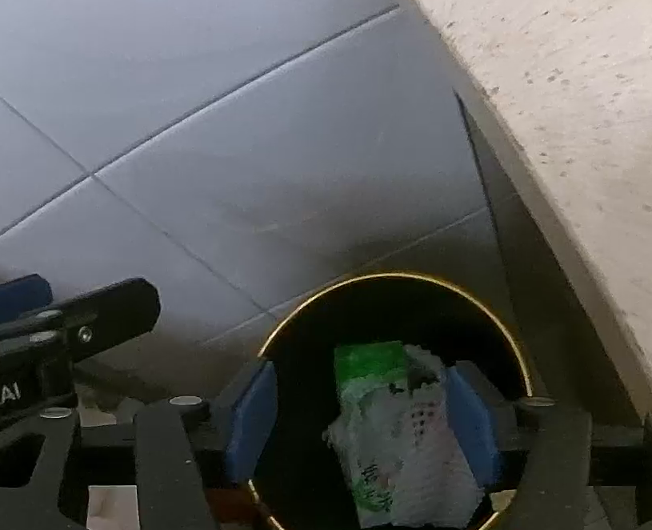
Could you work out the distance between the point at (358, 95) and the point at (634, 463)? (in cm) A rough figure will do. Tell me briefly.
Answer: The distance is about 31 cm.
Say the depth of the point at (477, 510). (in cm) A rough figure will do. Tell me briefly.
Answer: It's about 47 cm away.
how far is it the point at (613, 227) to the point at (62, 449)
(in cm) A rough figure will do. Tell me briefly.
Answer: Around 13 cm.
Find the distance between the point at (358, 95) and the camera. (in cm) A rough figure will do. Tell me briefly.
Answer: Depth: 35 cm.
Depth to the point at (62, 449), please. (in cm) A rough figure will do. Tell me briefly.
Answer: 8 cm, roughly.
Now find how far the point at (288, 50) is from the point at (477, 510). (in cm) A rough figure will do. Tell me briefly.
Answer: About 39 cm, straight-line.
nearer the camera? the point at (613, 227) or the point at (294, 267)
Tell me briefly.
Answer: Closer: the point at (613, 227)
